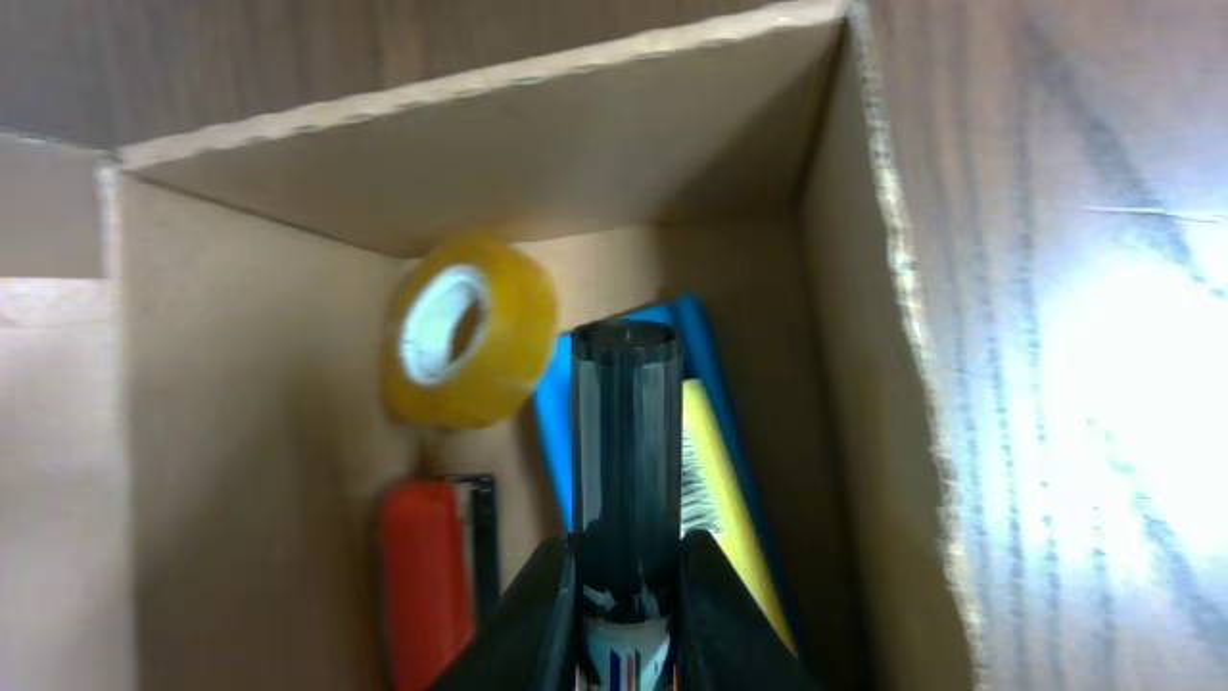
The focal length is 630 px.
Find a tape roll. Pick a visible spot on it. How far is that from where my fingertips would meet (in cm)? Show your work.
Where the fingertips would meet: pixel (612, 567), depth ≈ 9.5 cm
Tape roll: pixel (474, 308), depth ≈ 18.2 cm
Ahead = object depth − fingertip depth = 18.2 − 9.5 = 8.7 cm
Right of the fingertips ≈ -4.1 cm
Down from the fingertips ≈ -4.5 cm
Distance = √(ahead² + right² + down²) = √(8.7² + (-4.1)² + (-4.5)²) = 10.6 cm
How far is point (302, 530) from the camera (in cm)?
15.2
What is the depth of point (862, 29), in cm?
9.1
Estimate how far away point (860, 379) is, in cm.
13.0
